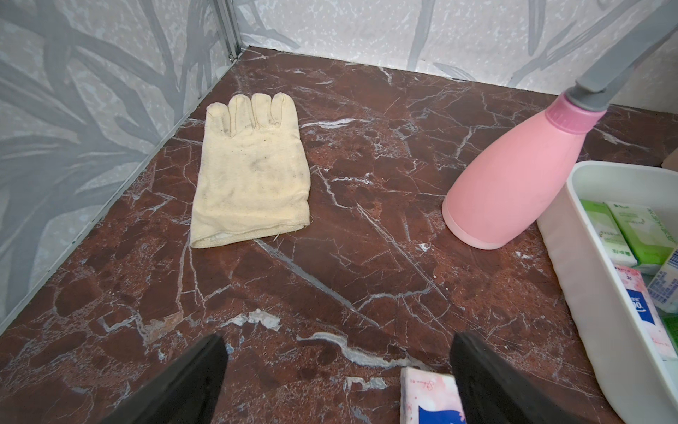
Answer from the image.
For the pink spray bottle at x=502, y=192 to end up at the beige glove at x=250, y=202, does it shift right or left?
Left.
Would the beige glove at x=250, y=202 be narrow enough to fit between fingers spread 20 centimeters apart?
Yes.
